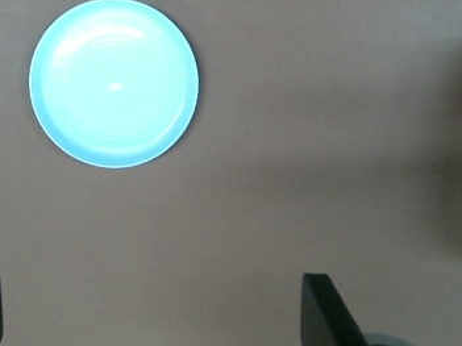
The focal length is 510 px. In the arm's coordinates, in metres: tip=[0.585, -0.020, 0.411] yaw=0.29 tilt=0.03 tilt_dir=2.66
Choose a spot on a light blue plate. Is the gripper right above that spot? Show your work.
Light blue plate: pixel (113, 70)
Spot straight below the gripper: (184, 140)
Error right in the image ≈ -0.078 m
Error up in the image ≈ 0.081 m
Image right, in the arm's axes = (cos(yaw), sin(yaw)) = (cos(0.29), sin(0.29)) = (0.958, 0.286)
Image up, in the arm's axes = (-sin(yaw), cos(yaw)) = (-0.286, 0.958)
Move = error right × image right + error up × image up = -0.078 × (0.958, 0.286) + 0.081 × (-0.286, 0.958) = (-0.098, 0.055) m
New position = tip + move = (0.585, -0.020) + (-0.098, 0.055) = (0.487, 0.035) m
Distance to move = √((-0.098)² + 0.055²) = 0.112 m
Lined up (within 0.02 m)? 0.112 ≥ 0.02, so no
